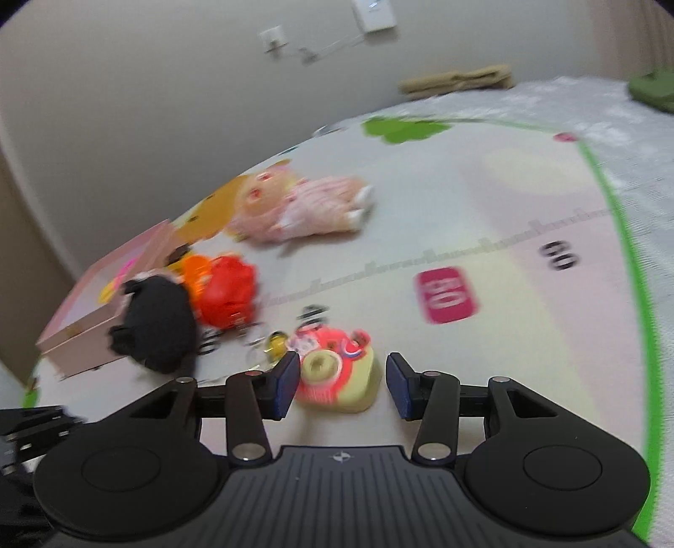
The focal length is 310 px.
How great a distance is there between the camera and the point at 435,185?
32.2 centimetres

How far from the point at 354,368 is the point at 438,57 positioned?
1296mm

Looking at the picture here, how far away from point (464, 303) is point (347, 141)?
0.395 metres

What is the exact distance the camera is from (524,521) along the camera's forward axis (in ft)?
0.111

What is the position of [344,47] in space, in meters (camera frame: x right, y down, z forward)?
(0.007, -0.886, 0.937)

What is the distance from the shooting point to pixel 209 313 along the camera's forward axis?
0.232 meters

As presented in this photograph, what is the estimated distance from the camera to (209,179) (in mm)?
1191

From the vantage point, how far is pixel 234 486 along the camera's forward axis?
4.6cm

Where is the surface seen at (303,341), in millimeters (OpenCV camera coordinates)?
(-18, 26, 144)

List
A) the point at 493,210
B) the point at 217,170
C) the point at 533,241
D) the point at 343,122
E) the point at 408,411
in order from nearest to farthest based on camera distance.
1. the point at 408,411
2. the point at 533,241
3. the point at 493,210
4. the point at 343,122
5. the point at 217,170

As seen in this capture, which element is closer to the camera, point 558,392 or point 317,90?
point 558,392

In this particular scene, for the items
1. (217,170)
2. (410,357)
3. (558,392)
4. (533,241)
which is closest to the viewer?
(558,392)

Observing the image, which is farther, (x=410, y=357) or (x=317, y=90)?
(x=317, y=90)

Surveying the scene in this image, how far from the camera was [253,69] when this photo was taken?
0.956 m

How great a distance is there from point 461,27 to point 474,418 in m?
1.377

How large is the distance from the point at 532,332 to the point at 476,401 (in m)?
0.106

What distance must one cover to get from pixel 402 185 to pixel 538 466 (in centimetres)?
33.5

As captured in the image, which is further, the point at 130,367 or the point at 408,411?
the point at 130,367

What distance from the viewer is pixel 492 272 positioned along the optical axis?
208 millimetres

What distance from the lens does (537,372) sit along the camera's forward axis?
5.55 inches

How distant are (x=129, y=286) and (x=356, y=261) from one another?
198mm

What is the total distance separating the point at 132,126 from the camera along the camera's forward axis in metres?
0.984

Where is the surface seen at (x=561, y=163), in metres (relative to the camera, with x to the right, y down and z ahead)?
(0.268, -0.148, 0.296)
